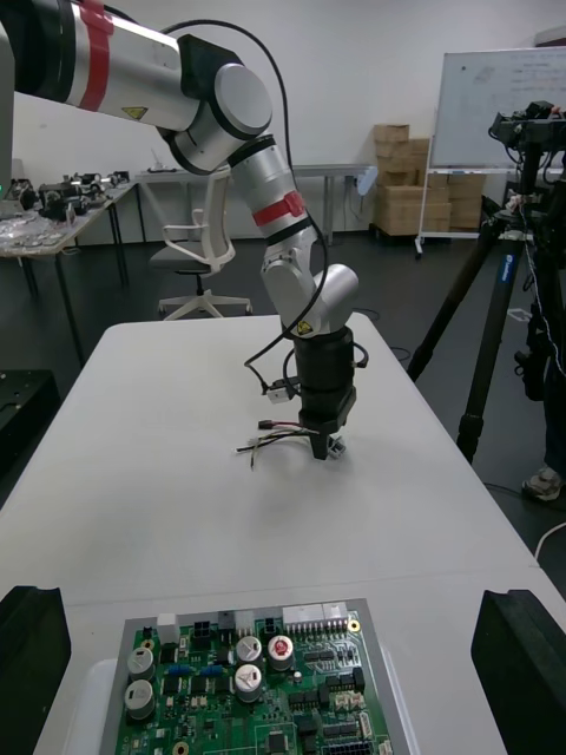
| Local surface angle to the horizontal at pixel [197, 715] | 1° |
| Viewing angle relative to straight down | 61° |
